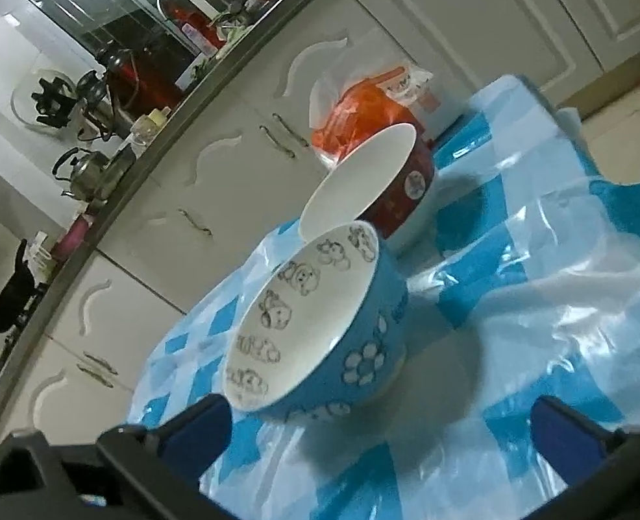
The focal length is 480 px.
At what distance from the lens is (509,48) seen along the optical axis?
941 mm

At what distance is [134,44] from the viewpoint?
60.05 inches

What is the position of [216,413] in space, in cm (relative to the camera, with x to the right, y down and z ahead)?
(-2.6, 3.8, 11.4)

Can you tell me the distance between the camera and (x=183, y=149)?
1225mm

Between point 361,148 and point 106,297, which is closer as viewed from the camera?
point 361,148

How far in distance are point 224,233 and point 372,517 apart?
4.085 feet

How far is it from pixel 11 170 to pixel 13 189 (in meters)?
0.080

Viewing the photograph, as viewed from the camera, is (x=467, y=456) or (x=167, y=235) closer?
(x=467, y=456)

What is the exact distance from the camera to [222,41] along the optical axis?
4.816 ft

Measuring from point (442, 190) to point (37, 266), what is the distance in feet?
5.757

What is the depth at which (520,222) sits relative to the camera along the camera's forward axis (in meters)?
0.226

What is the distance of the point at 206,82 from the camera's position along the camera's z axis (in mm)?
1079

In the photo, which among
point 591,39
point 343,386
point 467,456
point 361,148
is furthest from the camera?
point 591,39

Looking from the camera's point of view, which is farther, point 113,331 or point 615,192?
point 113,331

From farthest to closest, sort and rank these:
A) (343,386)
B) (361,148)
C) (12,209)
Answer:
(12,209)
(361,148)
(343,386)

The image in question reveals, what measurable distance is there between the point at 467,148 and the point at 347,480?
235mm

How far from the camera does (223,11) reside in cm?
138.8

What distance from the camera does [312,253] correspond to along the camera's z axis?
275 millimetres

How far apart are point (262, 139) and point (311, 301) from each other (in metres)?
0.963

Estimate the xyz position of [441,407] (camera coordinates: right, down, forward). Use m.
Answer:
(0.051, 0.064, 0.197)

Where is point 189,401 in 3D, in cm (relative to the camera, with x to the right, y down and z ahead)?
(-12.1, 12.6, 41.7)

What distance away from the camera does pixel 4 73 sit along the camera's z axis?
1494 mm

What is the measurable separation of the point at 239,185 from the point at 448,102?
0.965 m
